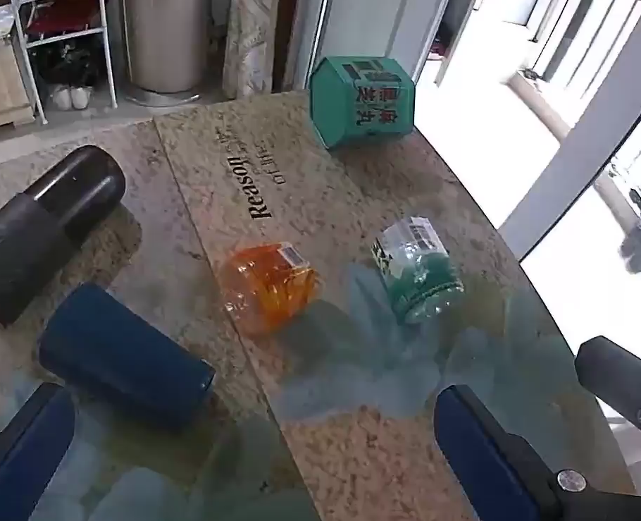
1. What's the camera-distance offset of the surface at (x=530, y=228) beyond the surface at (x=129, y=332)?
A: 12.3 in
B: 21.1 in
B
2. Quick one: the surface at (x=35, y=220) or the surface at (x=146, y=111), which is farther out from the camera?
A: the surface at (x=35, y=220)
B: the surface at (x=146, y=111)
B
3. At what distance from the camera does the surface at (x=20, y=460) appear?
A: 1.8 in
B: 4.5 in
C: 2.8 in
D: 7.1 in
C
4. Give the depth of the surface at (x=147, y=515) relative to the camera.
A: 10.1 in
B: 5.5 in
C: 18.8 in
A
5. What is the distance between the camera and the surface at (x=20, y=297)?
A: 11.0 in
B: 3.8 in
C: 7.7 in
D: 5.4 in
A
6. What's the distance between the surface at (x=147, y=515) and the surface at (x=20, y=460)?
A: 5.0 in
B: 9.5 in
B
7. how far between the surface at (x=20, y=297) and the surface at (x=530, y=228)
A: 10.1 in
B: 33.5 in
C: 61.0 in
D: 18.4 in
B
